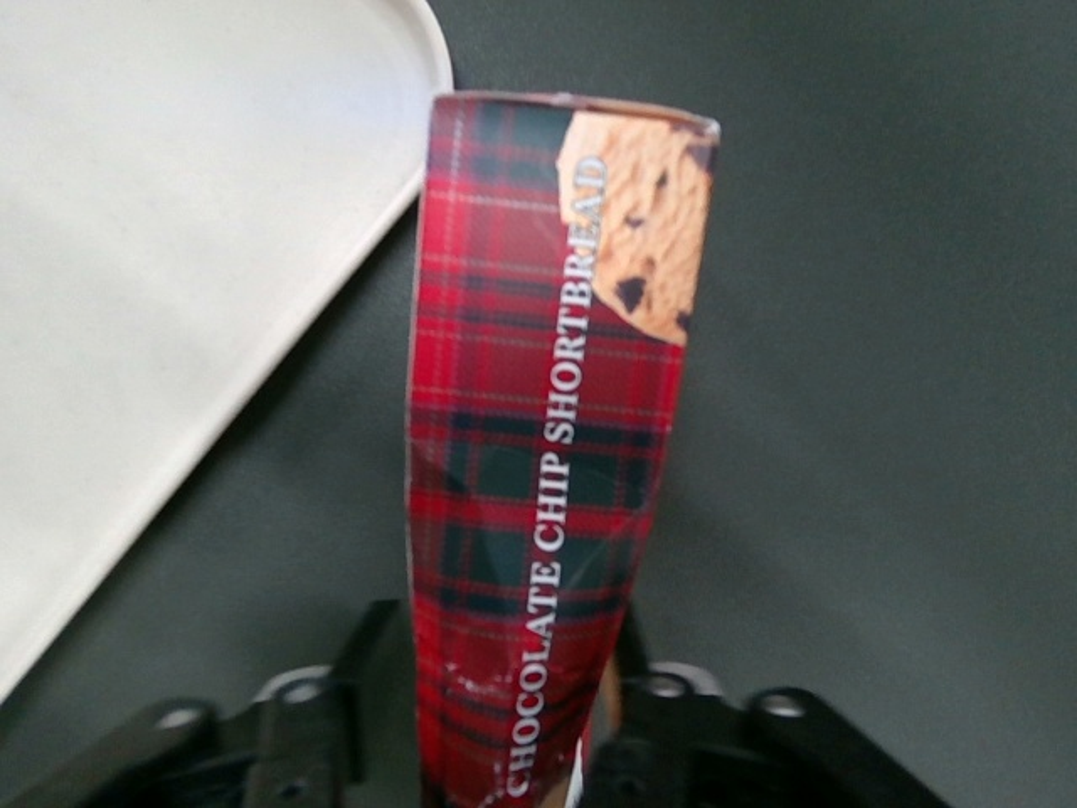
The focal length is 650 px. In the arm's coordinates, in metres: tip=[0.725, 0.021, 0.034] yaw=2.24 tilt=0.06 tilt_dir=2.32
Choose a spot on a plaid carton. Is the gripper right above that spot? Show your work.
Plaid carton: at (546, 436)
Spot straight below the gripper: (494, 621)
Offset right in the picture ≈ 0.009 m
Offset up in the picture ≈ 0.058 m
Picture right, in the arm's axes = (cos(yaw), sin(yaw)) = (cos(2.24), sin(2.24)) = (-0.620, 0.784)
Picture up, in the arm's axes = (-sin(yaw), cos(yaw)) = (-0.784, -0.620)
Move = offset right × picture right + offset up × picture up = 0.009 × (-0.620, 0.784) + 0.058 × (-0.784, -0.620) = (-0.051, -0.029) m
Goal = tip + move = (0.725, 0.021) + (-0.051, -0.029) = (0.674, -0.008) m
Distance to move = √((-0.051)² + (-0.029)²) = 0.059 m
Lined up (within 0.02 m)? 0.059 ≥ 0.02, so no
